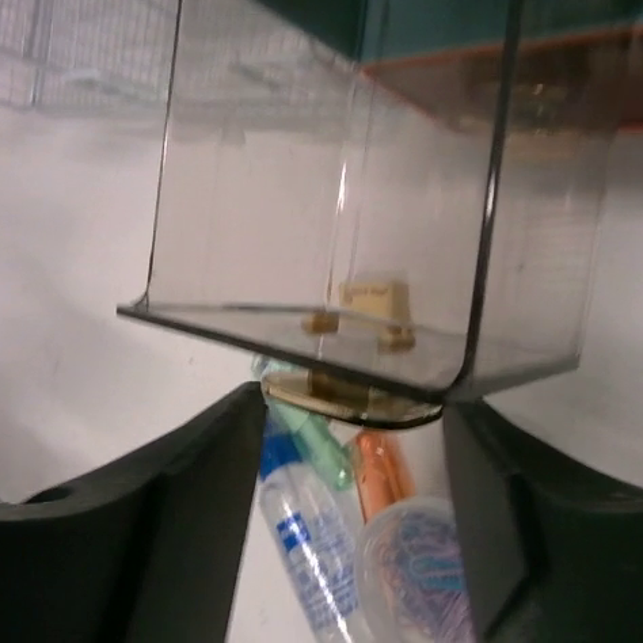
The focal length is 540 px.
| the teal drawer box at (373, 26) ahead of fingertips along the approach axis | 8 centimetres |
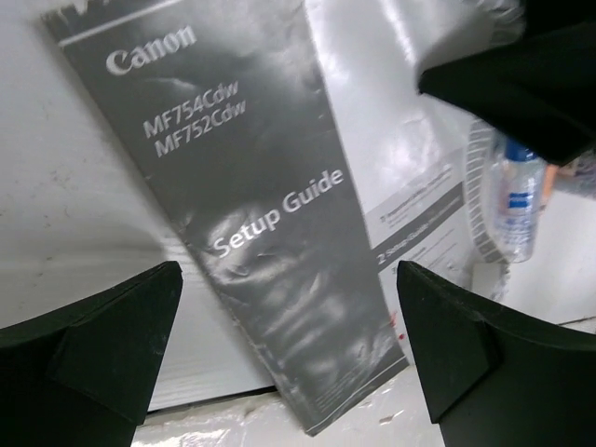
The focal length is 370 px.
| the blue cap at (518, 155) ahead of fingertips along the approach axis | 12 centimetres |
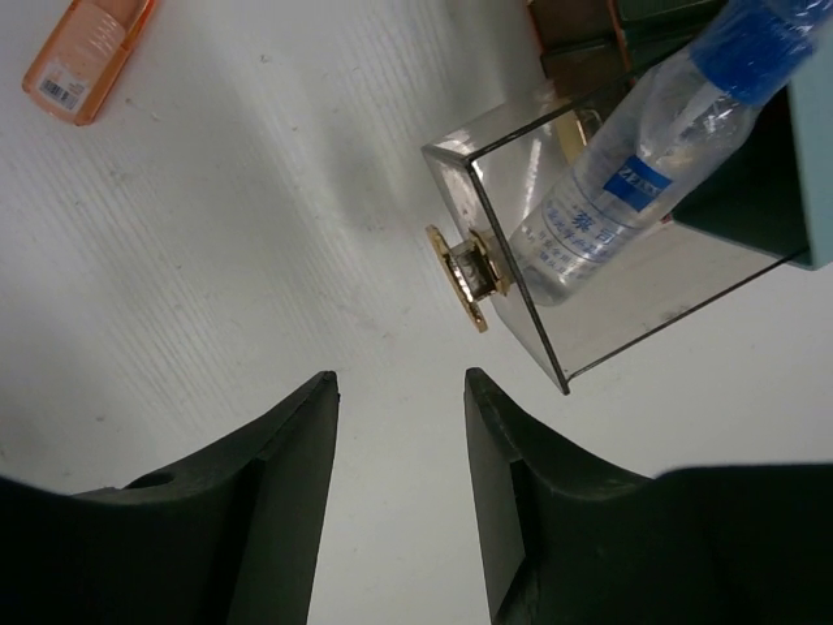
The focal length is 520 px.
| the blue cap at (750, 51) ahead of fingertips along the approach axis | 4 centimetres |
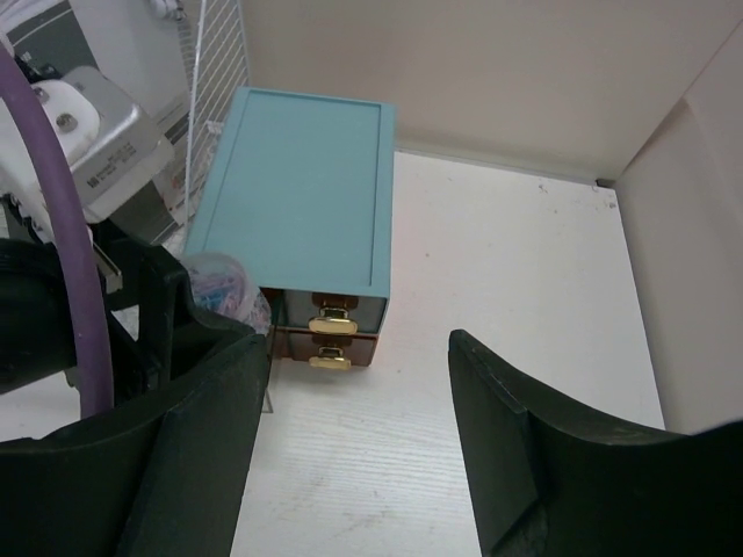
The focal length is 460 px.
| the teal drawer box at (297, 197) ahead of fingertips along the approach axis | 23 centimetres |
